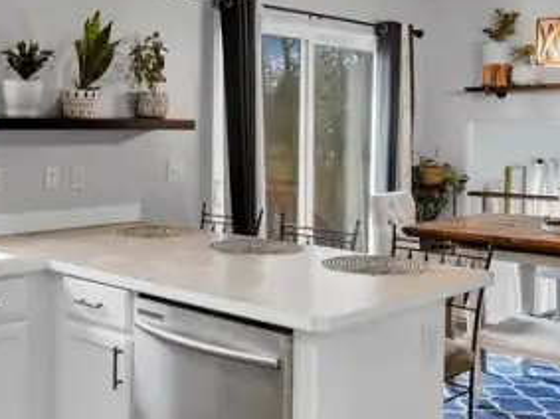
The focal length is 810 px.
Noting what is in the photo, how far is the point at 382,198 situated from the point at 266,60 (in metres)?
1.03

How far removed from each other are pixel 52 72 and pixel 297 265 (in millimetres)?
1497

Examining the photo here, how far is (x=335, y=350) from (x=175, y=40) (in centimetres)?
232

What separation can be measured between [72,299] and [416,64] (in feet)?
12.1

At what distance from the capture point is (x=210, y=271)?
2.59 metres

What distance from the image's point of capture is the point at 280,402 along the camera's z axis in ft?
6.99

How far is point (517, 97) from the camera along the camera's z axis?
5629 millimetres

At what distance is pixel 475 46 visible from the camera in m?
5.74

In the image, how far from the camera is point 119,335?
2581 millimetres

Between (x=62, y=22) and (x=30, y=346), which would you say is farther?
(x=62, y=22)

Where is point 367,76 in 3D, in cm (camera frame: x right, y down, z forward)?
(58, -90, 551)

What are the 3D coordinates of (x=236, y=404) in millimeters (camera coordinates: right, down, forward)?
(-120, 514, 2228)

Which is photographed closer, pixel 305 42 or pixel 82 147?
pixel 82 147

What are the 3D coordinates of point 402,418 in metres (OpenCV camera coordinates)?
(0.34, 0.58, 2.41)

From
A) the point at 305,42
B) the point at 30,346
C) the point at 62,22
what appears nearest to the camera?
the point at 30,346

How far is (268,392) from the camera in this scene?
215cm

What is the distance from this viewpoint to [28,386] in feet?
9.17

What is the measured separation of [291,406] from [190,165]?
87.5 inches

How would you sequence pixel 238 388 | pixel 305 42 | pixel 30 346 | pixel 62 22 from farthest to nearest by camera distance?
pixel 305 42 → pixel 62 22 → pixel 30 346 → pixel 238 388

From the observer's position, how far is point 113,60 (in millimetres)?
3729

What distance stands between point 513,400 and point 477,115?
218 centimetres

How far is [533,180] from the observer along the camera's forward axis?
6292 mm

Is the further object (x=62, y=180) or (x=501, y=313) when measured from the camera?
(x=501, y=313)
